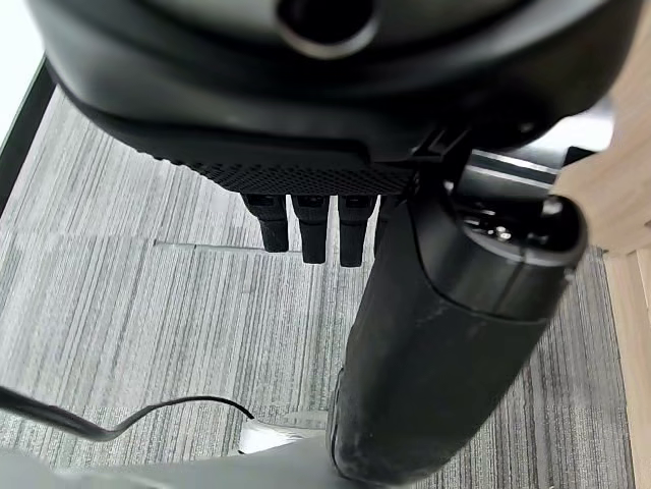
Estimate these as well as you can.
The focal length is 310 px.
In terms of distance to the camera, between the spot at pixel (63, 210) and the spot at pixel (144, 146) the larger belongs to the spot at pixel (63, 210).
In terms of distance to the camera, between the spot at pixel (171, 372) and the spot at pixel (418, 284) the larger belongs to the spot at pixel (171, 372).
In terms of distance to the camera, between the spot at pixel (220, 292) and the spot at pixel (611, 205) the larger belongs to the spot at pixel (220, 292).
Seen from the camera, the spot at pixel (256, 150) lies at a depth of 63 millimeters.
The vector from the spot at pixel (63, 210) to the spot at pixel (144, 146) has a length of 705 millimeters.
